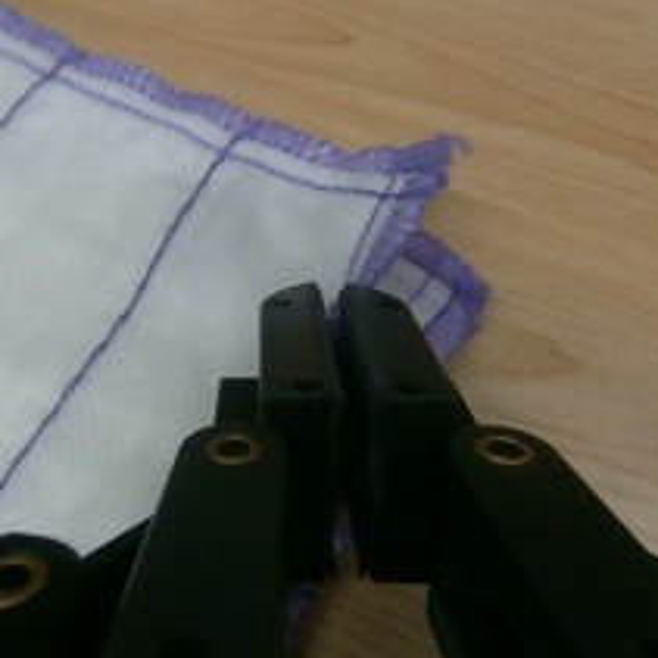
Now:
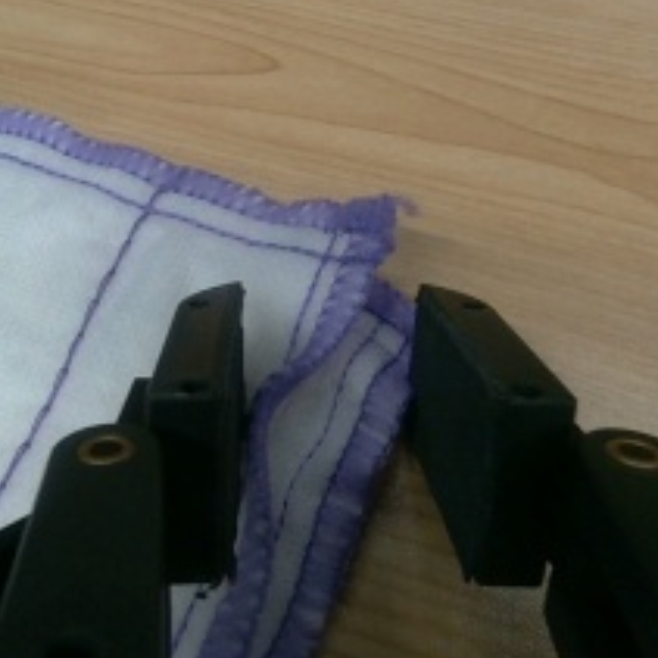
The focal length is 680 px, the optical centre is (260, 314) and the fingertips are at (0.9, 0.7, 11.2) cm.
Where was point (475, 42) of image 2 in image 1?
[535, 36]
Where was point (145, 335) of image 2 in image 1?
[218, 256]
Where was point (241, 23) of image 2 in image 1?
[318, 0]
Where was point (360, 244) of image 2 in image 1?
[415, 181]
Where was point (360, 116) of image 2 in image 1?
[423, 91]
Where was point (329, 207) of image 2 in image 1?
[390, 152]
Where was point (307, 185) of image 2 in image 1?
[371, 138]
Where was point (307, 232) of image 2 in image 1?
[369, 175]
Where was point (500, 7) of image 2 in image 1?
[561, 8]
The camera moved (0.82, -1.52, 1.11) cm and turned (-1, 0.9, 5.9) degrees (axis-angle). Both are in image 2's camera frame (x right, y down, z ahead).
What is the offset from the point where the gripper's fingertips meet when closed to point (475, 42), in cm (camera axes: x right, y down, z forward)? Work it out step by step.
In image 1: (535, 36)
Lens distortion: small
Without the rotation = (535, 36) rotated by (1, -0.9, -5.9) degrees = (494, -3)
Disparity in y = -3 - 42 = -45 px
Pixels from centre = -3 - 314 = -317 px
Depth = (focal length · move down - pixels from centre · move ahead) / disparity = (680 · (-1.52) - (-317) · 1.11) / (-45) = (-1033.6 - (-351.87)) / (-45) = -681.73 / (-45) = 15.1 cm
Right of the camera = (x - centre x) · depth / focal length = (475 - 260) · 15.1 / 680 = 4.8 cm
Down from the camera = (y - centre y) · depth / focal length = (42 - 314) · 15.1 / 680 = -6.0 cm
From the fingertips = (right, down, depth) - fingertips = (4.8, -6.0, 15.1) - (0.9, 0.7, 11.2) = (3.9, -6.7, 3.9) cm
Would closing now pinch that exact spot? no
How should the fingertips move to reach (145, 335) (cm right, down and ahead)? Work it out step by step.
In image 1: (218, 256)
Lens distortion: small
Without the rotation = (218, 256) rotated by (1, -0.9, -5.9) degrees = (201, 249)
Disparity in y = 249 - 335 = -86 px
Pixels from centre = 249 - 314 = -65 px
Depth = (focal length · move down - pixels from centre · move ahead) / disparity = (680 · (-1.52) - (-65) · 1.11) / (-86) = (-1033.6 - (-72.15)) / (-86) = -961.45 / (-86) = 11.2 cm
Right of the camera = (x - centre x) · depth / focal length = (145 - 260) · 11.2 / 680 = -1.9 cm
Down from the camera = (y - centre y) · depth / focal length = (335 - 314) · 11.2 / 680 = 0.3 cm
From the fingertips = (right, down, depth) - fingertips = (-1.9, 0.3, 11.2) - (0.9, 0.7, 11.2) = (-2.8, -0.4, 0.0) cm
Would closing now pinch that exact spot? maybe
